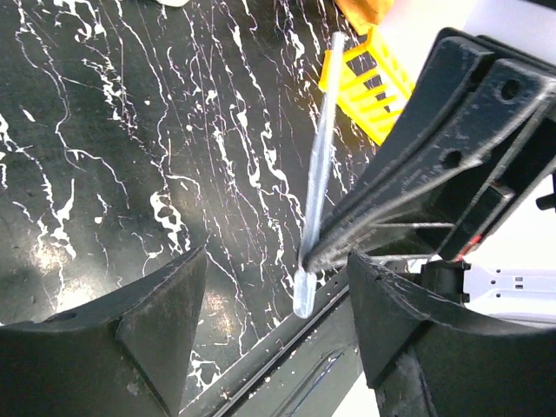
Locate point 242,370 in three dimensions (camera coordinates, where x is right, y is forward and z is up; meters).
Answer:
(-0.041, 0.381, -0.180)

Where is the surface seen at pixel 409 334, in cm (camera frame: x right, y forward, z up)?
(3.0, 7.8, -2.8)

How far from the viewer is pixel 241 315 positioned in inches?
15.04

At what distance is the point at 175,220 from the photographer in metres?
0.34

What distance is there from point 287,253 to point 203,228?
0.13 metres

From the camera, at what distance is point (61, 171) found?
27.2 centimetres

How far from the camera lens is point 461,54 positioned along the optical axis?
5.57 inches

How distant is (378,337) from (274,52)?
1.505 feet

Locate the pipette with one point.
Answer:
[317, 182]

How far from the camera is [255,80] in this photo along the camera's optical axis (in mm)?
444

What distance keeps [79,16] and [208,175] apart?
184mm

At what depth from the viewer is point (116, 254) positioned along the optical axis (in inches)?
11.61

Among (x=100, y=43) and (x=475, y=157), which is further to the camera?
(x=100, y=43)

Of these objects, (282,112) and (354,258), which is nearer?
(354,258)

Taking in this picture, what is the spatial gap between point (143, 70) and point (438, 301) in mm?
344

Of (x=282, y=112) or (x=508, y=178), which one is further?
(x=282, y=112)

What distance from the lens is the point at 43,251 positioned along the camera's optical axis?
0.844 ft

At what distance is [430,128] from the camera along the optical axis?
0.15m
